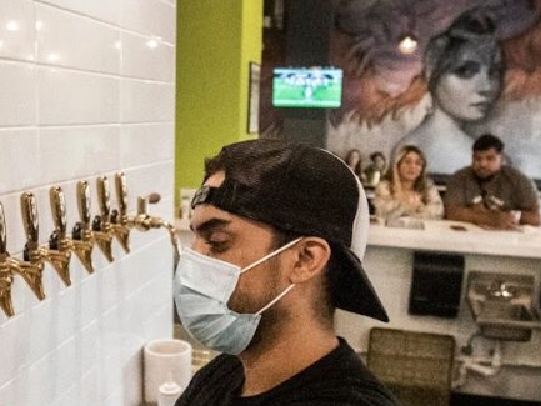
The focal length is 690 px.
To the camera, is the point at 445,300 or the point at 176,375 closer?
the point at 176,375

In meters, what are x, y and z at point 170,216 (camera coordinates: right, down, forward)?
(-0.34, 0.05, 2.33)

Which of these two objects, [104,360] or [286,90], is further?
[286,90]

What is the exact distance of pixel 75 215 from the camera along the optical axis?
1.61 meters

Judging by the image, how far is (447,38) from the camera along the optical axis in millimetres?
10087

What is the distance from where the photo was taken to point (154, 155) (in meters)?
2.19

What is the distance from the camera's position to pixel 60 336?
1559 millimetres

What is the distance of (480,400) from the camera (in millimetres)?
4053

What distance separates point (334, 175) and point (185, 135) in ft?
10.2

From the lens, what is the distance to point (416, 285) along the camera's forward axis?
3.88m

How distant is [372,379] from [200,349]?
5.09 ft

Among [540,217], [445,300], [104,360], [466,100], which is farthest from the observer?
[466,100]

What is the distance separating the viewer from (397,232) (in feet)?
12.8

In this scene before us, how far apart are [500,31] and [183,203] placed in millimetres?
7297

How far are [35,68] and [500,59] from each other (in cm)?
941

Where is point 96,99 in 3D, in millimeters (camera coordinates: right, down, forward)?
(-433, -253, 1729)

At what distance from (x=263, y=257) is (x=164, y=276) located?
1.30 metres

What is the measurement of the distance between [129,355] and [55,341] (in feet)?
1.64

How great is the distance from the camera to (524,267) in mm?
3811

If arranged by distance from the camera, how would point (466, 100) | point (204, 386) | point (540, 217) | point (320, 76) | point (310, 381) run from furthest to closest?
point (466, 100) > point (320, 76) > point (540, 217) > point (204, 386) > point (310, 381)

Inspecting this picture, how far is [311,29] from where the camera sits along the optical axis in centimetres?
828

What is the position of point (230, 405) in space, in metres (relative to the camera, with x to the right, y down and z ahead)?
(-0.07, 0.35, 1.15)
